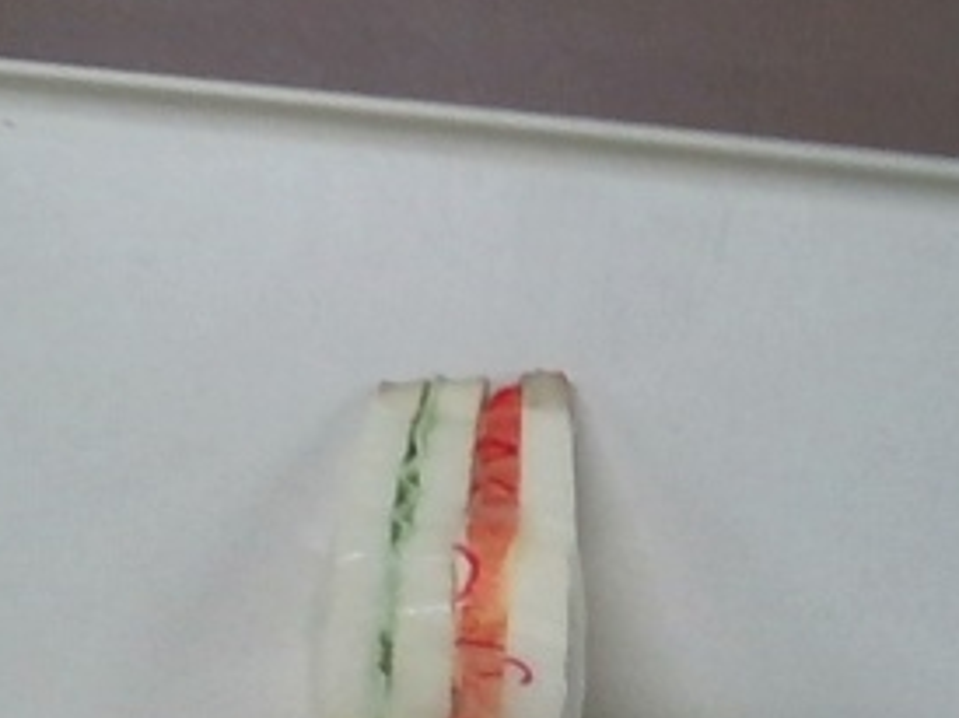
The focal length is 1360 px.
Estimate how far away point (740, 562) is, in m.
0.33
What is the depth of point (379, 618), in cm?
27.8
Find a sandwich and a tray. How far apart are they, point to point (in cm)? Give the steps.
Sandwich: pixel (435, 681), depth ≈ 26.4 cm
Tray: pixel (936, 555), depth ≈ 32.0 cm
Difference in the image plane ≈ 12.1 cm
Depth difference = 32.0 - 26.4 = 5.6 cm
Distance = √(difference in the image plane² + depth difference²) = √(12.1² + 5.6²) = 13.3 cm
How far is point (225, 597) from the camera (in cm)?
34.0
